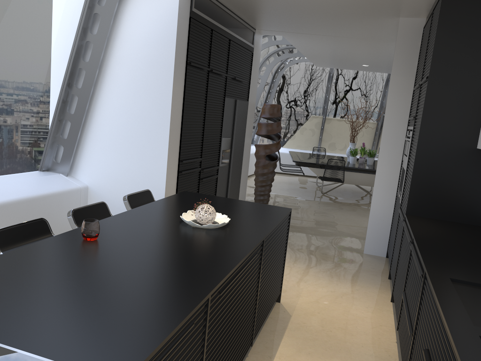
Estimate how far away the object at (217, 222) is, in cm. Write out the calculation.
Edges: (180, 216), (228, 221)
Physical size ≈ 33.2 cm
Apparent size = √((228 − 180)² + (221 − 216)²) = 48 px
Focal length ≈ 420 px
Distance from the camera = focal length × physical size ÷ apparent size = 420 × 33.2 ÷ 48 = 290.5 cm
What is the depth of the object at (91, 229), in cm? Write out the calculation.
Edges: (90, 218), (90, 240)
Physical size ≈ 12.0 cm
Apparent size = 240 − 218 = 22 px
Distance from the camera = focal length × physical size ÷ apparent size = 420 × 12.0 ÷ 22 = 229.1 cm
